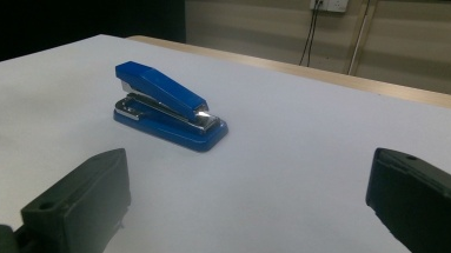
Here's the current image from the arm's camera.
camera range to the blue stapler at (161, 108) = 27 centimeters
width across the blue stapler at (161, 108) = 6 centimeters
